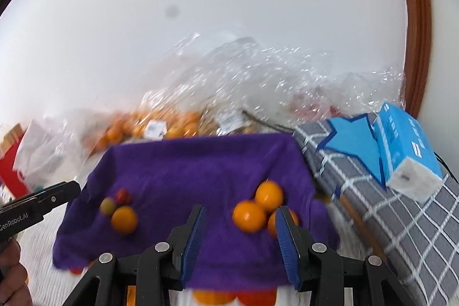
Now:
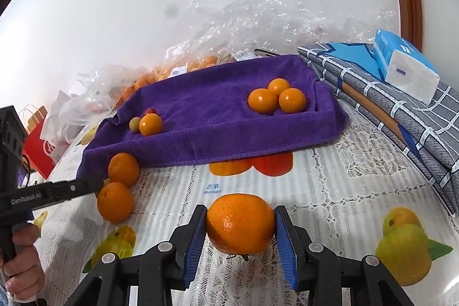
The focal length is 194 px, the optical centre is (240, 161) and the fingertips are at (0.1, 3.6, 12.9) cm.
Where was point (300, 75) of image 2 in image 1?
[294, 172]
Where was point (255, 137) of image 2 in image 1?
[241, 269]
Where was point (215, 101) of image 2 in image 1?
[195, 192]
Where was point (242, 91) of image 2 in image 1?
[225, 183]
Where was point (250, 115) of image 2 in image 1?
[234, 232]
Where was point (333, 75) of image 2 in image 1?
[332, 180]
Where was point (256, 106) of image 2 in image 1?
[241, 225]
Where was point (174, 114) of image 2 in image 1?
[149, 201]
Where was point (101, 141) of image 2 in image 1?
[71, 223]
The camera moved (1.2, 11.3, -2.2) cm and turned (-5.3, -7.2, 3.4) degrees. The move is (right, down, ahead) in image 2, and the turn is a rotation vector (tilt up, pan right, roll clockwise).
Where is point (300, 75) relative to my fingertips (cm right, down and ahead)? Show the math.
Same point in image 1: (294, 172)
Lens distortion: too large to triangulate
Depth by eye ≈ 25.6 cm
Right of the camera ≈ 8.9 cm
Down from the camera ≈ -12.6 cm
From the fingertips = (right, down, depth) − fingertips = (8.9, -12.6, 25.6) − (0.1, 3.6, 12.9) = (8.8, -16.2, 12.7) cm
Between the fingers? no
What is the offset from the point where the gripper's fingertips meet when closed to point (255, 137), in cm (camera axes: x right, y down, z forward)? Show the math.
Same point in image 1: (241, 269)
Lens distortion: too large to triangulate
Depth by eye ≈ 17.7 cm
Right of the camera = (x − centre x) × depth ÷ focal length = (255 − 240) × 17.7 ÷ 194 = 1.4 cm
Down from the camera = (y − centre y) × depth ÷ focal length = (137 − 161) × 17.7 ÷ 194 = -2.2 cm
From the fingertips = (right, down, depth) − fingertips = (1.4, -2.2, 17.7) − (0.1, 3.6, 12.9) = (1.3, -5.8, 4.8) cm
Between the fingers? no
